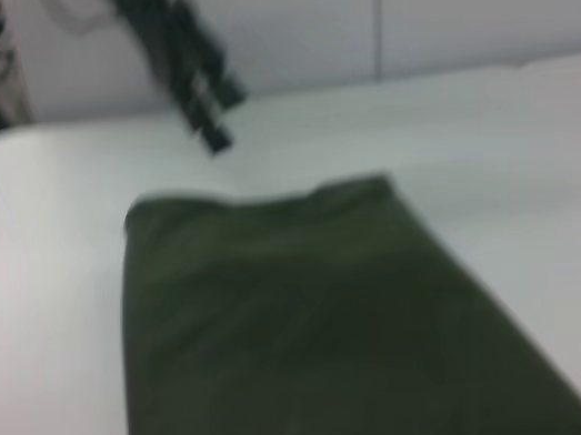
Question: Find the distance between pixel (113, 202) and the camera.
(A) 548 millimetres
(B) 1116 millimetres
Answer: (A) 548 millimetres

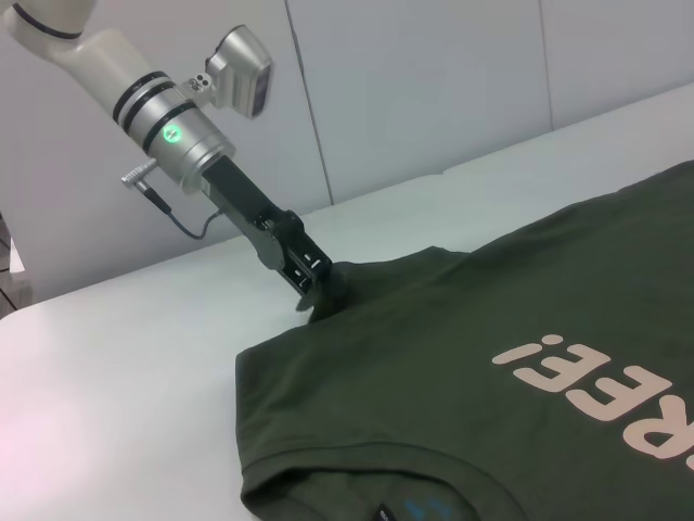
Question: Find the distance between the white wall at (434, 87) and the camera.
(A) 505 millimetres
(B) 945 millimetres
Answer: (B) 945 millimetres

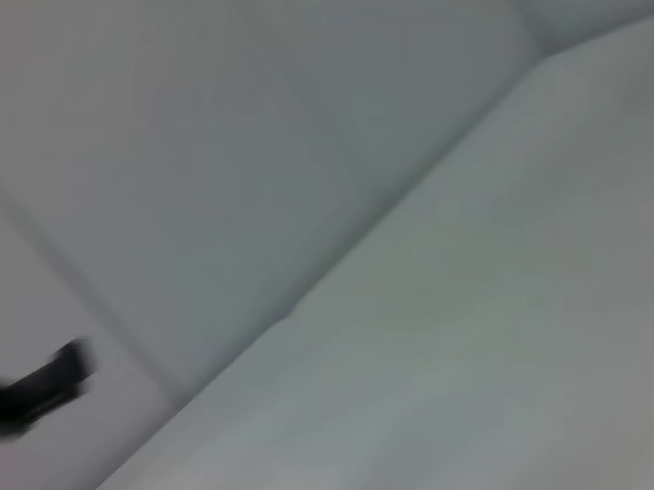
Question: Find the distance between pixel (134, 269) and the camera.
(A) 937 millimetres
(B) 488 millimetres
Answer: (A) 937 millimetres

